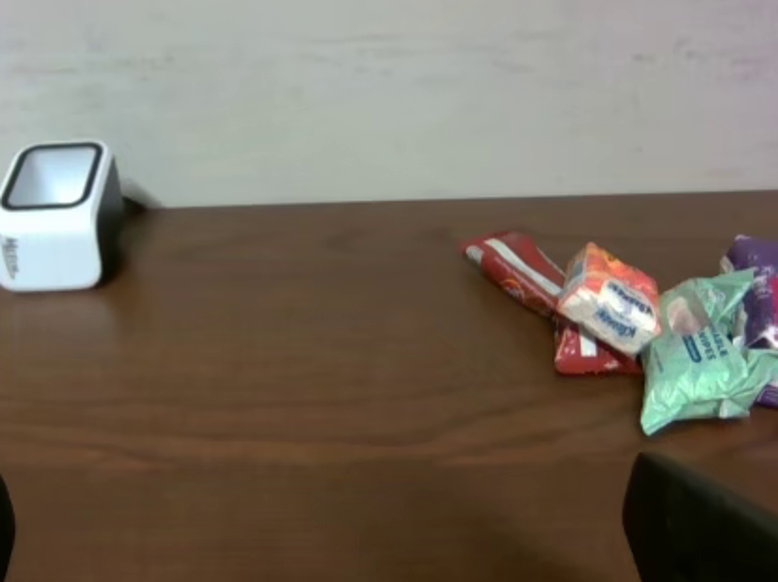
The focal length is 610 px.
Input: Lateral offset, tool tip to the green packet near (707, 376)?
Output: 20.8 cm to the right
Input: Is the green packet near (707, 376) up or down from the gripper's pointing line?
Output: down
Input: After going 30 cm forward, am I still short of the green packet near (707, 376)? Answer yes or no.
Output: no
